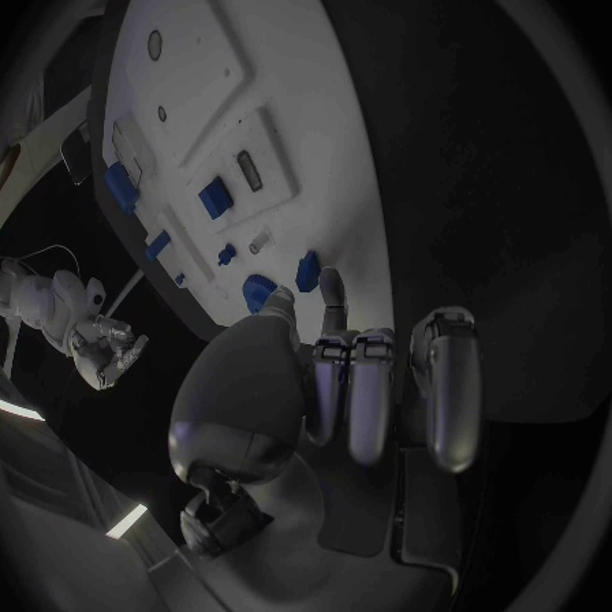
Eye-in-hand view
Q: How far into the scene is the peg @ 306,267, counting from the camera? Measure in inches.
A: 5.7 inches
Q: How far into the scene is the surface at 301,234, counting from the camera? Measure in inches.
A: 5.8 inches
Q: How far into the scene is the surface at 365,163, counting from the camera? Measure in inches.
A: 3.6 inches
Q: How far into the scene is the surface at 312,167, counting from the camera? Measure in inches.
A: 4.2 inches
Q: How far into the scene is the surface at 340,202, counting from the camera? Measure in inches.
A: 4.5 inches
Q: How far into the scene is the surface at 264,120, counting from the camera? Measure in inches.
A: 3.5 inches
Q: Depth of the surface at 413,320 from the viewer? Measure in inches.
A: 6.1 inches
